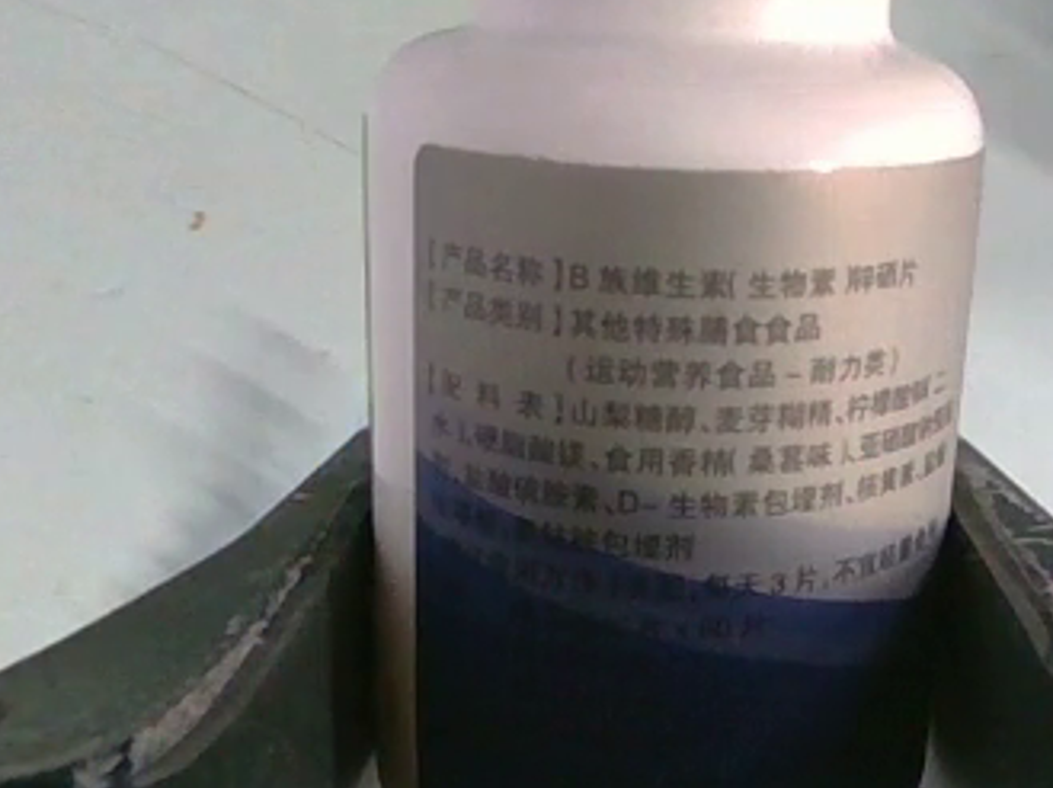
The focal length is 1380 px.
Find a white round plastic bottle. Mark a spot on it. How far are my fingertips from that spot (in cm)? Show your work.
Where the fingertips would meet: pixel (672, 466), depth ~ 14.9 cm
White round plastic bottle: pixel (686, 161), depth ~ 9.6 cm
Forward = object depth - fingertip depth = 9.6 - 14.9 = -5.3 cm
Right of the fingertips ~ 0.2 cm
Down from the fingertips ~ -2.8 cm
Distance = sqrt(forward**2 + right**2 + down**2) = sqrt((-5.3)**2 + 0.2**2 + (-2.8)**2) = 6.0 cm
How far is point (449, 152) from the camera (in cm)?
10.2
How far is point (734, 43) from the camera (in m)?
0.10
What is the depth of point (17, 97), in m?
0.35
